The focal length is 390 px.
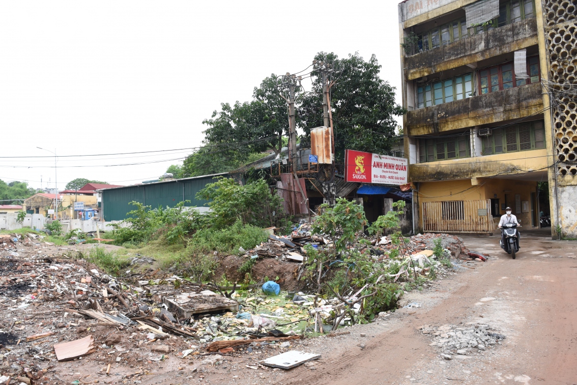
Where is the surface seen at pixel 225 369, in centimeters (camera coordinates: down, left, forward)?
(199, 70, 437)

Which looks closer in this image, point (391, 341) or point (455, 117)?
point (391, 341)

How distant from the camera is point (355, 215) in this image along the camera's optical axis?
9.01 m

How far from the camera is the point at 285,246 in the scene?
13364mm

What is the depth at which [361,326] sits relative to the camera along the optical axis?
5.79 metres

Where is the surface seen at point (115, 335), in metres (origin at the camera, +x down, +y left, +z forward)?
(2.05, 2.47, 5.58)

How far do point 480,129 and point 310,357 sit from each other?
692 inches

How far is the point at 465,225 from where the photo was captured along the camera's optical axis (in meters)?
19.0

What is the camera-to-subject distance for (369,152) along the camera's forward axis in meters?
19.3

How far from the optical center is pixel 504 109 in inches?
692

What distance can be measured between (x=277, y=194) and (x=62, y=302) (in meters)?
12.1

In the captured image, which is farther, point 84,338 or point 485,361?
point 84,338

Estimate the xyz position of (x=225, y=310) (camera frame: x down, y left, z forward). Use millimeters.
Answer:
(2554, 1369, 8429)

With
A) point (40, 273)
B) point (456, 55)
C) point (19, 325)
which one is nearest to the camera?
point (19, 325)

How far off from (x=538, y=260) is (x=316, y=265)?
6.31 meters

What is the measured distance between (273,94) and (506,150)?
12203 millimetres

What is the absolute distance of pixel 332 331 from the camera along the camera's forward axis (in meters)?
5.63

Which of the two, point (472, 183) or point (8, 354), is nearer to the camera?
point (8, 354)

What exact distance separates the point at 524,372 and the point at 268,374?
8.49ft

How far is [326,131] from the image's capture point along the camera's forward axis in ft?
57.2

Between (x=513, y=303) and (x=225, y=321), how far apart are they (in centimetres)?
518

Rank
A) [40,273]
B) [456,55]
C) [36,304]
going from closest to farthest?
1. [36,304]
2. [40,273]
3. [456,55]

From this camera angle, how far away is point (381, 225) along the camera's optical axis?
8706 millimetres
